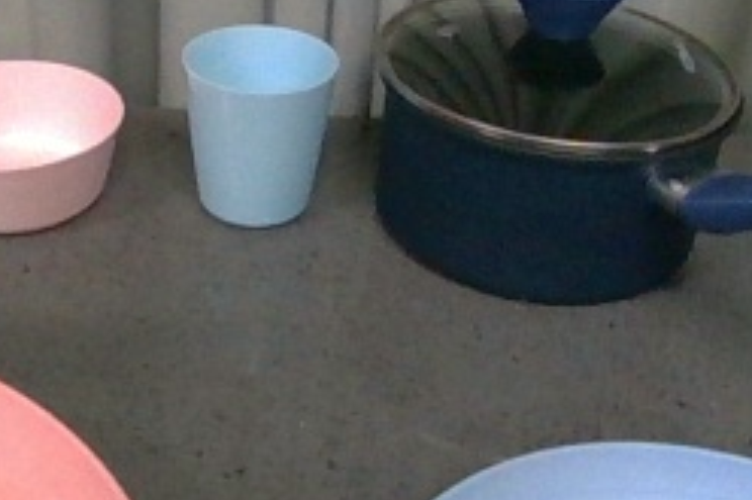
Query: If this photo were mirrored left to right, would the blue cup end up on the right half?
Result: Yes.
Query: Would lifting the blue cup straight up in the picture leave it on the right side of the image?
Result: No.
